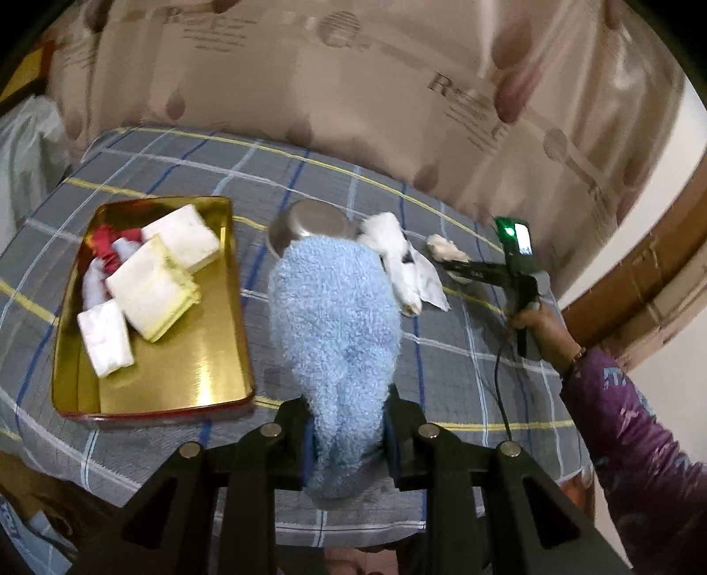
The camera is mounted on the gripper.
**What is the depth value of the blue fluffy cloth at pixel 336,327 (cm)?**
approx. 10.4 cm

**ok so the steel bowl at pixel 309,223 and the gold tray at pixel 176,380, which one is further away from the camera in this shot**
the steel bowl

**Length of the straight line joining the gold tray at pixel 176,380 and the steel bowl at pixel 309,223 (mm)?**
approx. 231 mm

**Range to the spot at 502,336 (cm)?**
approx. 41.3 cm

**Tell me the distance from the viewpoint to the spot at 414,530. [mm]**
approx. 191 mm

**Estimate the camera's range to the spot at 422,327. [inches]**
approx. 13.8 in

